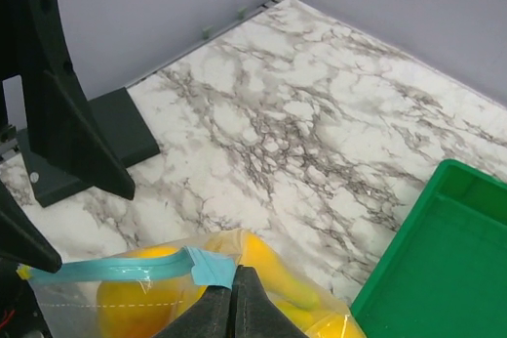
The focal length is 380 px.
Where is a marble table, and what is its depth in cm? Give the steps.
Pixel: (281, 135)
Opposite edges: (76, 259), (463, 86)
Apparent size = sqrt((463 - 76)**2 + (259 - 86)**2) = 424 px
Real size ~ 71.0 cm
Distance = focal length * real size / apparent size = 380 * 71.0 / 424 = 63.6 cm
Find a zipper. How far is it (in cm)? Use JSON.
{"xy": [125, 270], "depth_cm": 20.8}
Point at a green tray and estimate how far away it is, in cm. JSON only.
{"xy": [487, 281], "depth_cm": 49.1}
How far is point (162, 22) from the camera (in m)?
0.748
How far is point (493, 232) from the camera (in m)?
0.526
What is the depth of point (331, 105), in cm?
66.9
